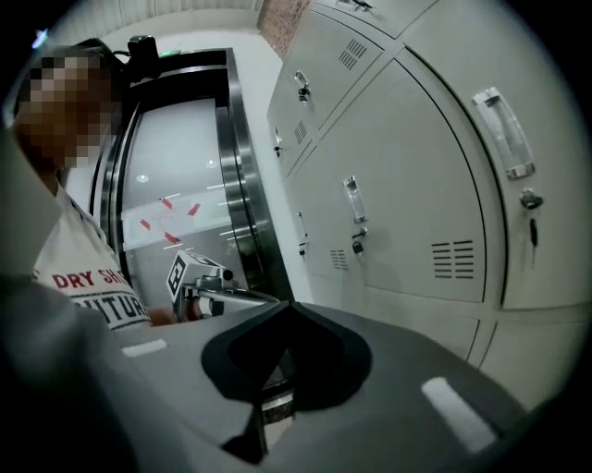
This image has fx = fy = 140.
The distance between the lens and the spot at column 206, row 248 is 69.6 cm.
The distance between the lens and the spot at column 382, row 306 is 28.7 cm.
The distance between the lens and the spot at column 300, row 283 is 63.4 cm.
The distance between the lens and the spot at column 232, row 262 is 73.6 cm.
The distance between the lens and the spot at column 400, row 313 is 24.3 cm.
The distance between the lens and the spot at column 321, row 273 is 52.7 cm.
